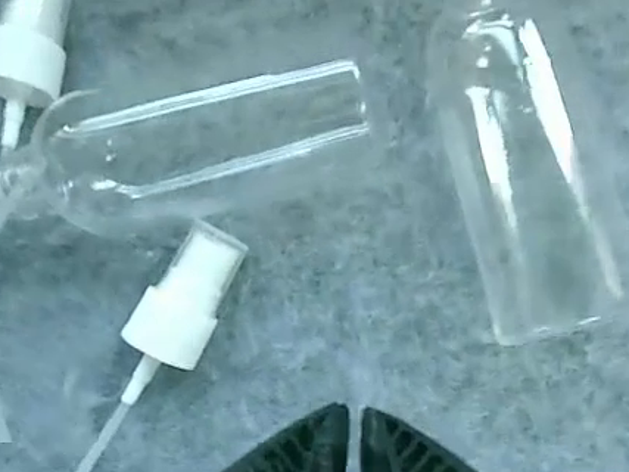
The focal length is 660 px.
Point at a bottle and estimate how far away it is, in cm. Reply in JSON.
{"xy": [526, 145], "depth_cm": 20.5}
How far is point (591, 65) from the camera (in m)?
0.21
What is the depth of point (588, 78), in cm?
20.7
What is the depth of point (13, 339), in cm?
20.9
